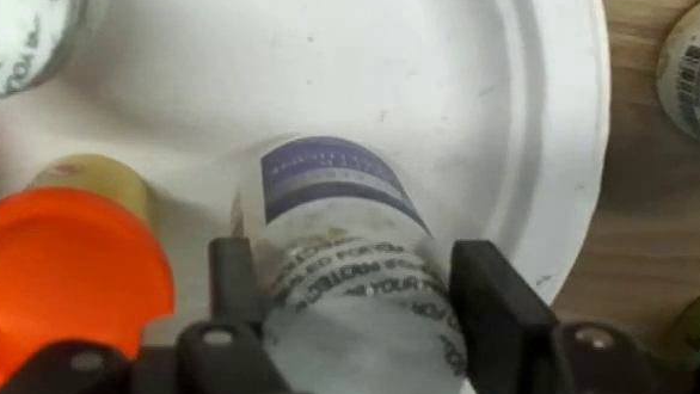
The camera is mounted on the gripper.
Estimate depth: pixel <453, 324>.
about 16 centimeters
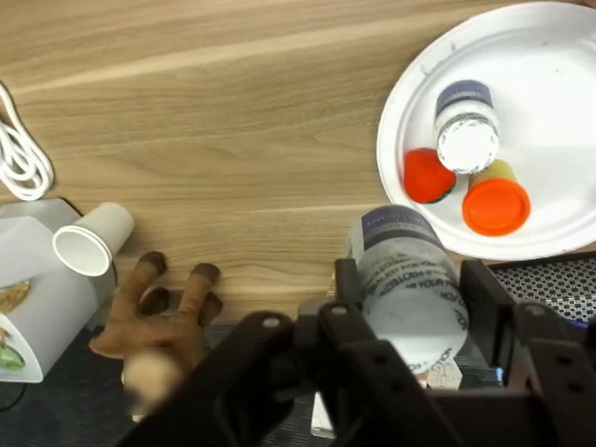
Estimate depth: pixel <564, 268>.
about 40 centimeters
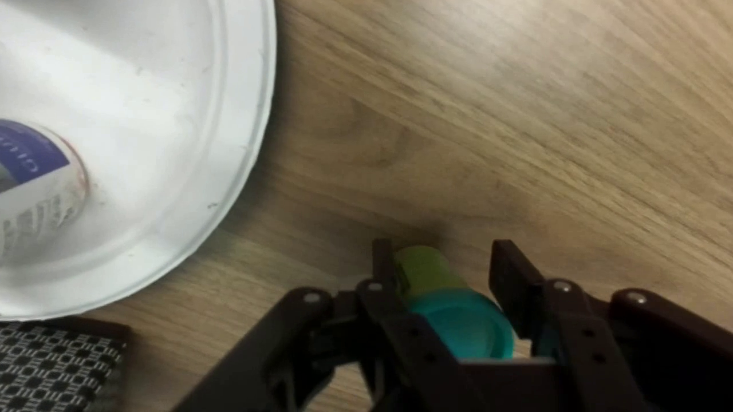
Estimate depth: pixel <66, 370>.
about 16 centimeters
